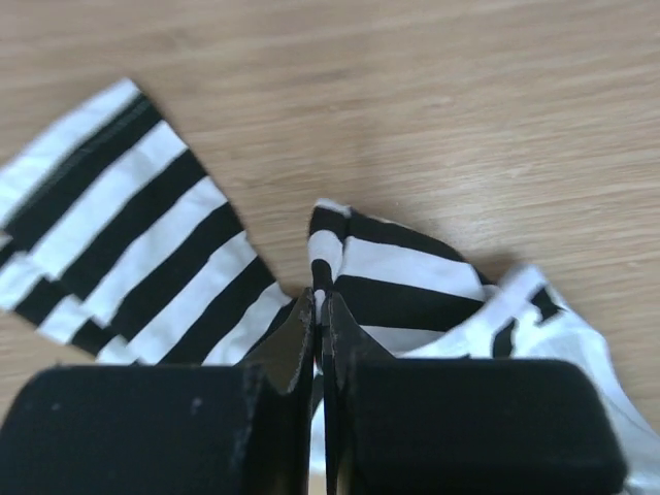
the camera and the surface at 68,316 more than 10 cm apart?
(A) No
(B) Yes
(B)
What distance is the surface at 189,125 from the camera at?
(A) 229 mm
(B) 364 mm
(A)
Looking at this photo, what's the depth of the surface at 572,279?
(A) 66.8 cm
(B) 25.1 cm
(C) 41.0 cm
(B)
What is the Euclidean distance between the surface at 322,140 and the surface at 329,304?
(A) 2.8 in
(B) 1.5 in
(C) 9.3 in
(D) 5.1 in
(D)
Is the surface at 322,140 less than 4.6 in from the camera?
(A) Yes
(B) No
(B)
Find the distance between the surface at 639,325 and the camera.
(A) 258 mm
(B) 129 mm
(A)
